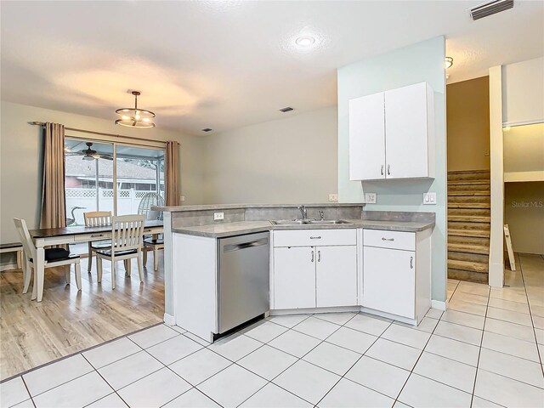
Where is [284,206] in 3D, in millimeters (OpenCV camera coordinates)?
(135, 33, 3125)

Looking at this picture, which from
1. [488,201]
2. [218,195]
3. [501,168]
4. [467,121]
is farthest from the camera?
[218,195]

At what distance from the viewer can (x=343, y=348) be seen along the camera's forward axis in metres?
2.11

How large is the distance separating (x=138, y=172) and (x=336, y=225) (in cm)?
532

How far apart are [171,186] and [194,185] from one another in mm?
792

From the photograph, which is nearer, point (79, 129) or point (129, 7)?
point (129, 7)

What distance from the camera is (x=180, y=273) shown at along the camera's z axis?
250cm

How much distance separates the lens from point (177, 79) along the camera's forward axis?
3811mm

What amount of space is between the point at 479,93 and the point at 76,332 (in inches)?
271

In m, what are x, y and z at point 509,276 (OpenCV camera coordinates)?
(3.26, 1.00, 3.93)

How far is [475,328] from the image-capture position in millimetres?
2395

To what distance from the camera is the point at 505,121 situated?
137 inches

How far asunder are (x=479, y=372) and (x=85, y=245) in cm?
659

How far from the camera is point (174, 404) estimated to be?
60.8 inches

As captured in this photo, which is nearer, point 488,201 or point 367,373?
point 367,373

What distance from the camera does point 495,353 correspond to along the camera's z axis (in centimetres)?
201

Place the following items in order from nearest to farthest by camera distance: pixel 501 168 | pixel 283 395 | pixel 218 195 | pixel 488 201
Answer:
pixel 283 395 → pixel 501 168 → pixel 488 201 → pixel 218 195

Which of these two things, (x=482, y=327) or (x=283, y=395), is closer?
(x=283, y=395)

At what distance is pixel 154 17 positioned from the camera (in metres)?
2.46

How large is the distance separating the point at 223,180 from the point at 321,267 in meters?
4.85

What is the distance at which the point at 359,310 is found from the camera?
2.79 metres

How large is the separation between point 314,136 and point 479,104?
3.05 m

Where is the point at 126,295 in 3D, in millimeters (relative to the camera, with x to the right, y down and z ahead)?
(-1713, 1074, 3357)
